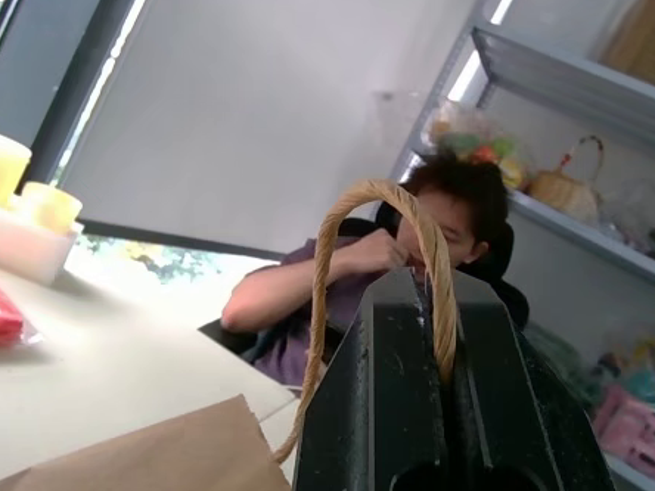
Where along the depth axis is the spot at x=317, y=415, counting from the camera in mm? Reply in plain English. The spot at x=317, y=415 sits about 65 mm away.
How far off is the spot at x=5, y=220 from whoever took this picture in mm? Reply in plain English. Roughly 601 mm from the viewpoint.
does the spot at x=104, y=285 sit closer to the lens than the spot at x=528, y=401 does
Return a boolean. False
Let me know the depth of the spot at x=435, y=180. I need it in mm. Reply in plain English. It's 1067 mm away.
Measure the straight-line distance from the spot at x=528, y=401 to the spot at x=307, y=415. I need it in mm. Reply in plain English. Approximately 24 mm.
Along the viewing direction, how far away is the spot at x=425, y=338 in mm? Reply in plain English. Roughly 70 mm from the viewpoint.
